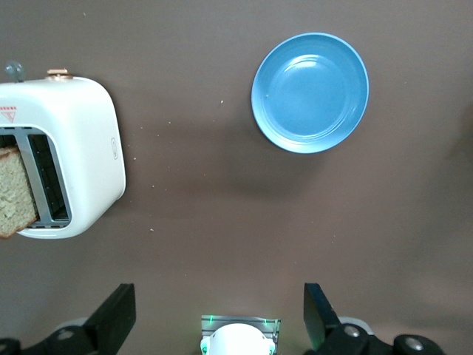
### In the picture, would the bread slice be moved right or left to get to the round blue plate @ (311, 88)?
right

### To get the round blue plate @ (311, 88) to the bread slice, which way does it have to go in the frame: down or up?
down

### Say the robot moves its gripper 100 millimeters forward in the direction it's pointing. Would the fingertips end up past where they'd be level with the toaster? (Y/N)
N

